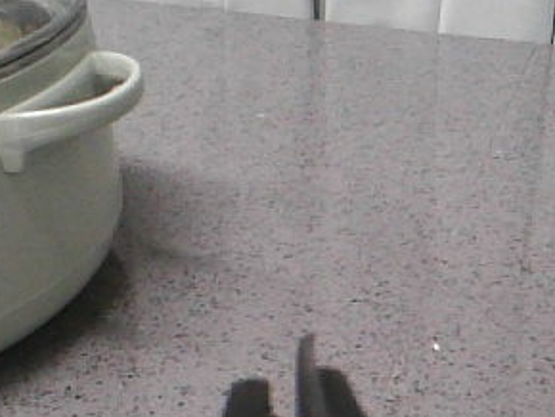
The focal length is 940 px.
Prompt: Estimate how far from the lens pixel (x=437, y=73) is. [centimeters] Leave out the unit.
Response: 69.6

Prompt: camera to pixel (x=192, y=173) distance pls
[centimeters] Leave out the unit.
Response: 56.8

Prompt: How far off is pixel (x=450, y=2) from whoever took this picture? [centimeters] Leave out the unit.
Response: 75.6

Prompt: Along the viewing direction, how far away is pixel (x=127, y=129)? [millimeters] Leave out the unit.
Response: 627

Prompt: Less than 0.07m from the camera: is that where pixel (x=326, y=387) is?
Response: No

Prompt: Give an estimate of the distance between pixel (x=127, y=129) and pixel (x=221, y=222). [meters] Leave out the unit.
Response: 0.142

